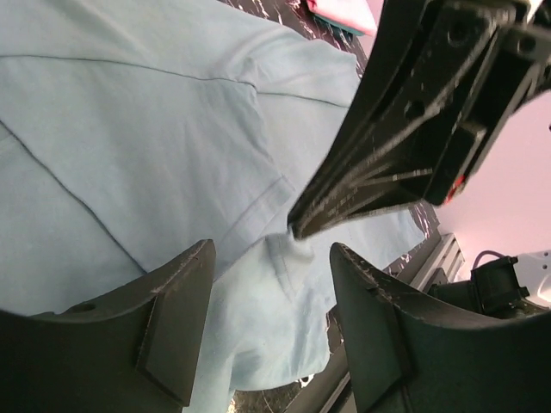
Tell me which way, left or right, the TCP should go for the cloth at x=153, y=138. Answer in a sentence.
The side of the gripper that the cloth at x=153, y=138 is on is the left.

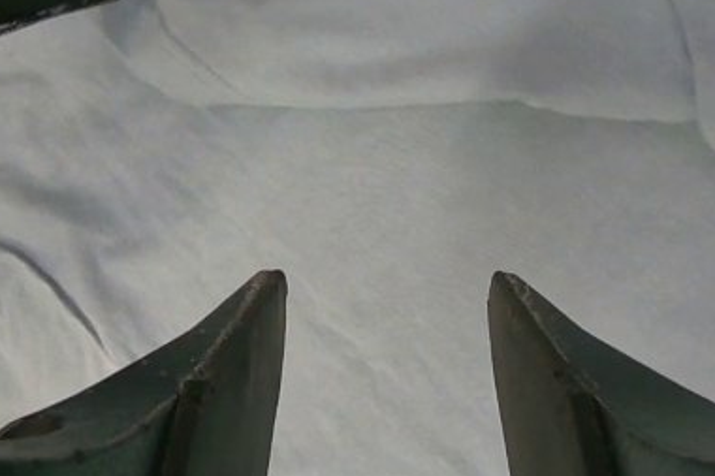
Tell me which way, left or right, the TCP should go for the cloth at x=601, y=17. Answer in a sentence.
The side of the gripper that the cloth at x=601, y=17 is on is the right.

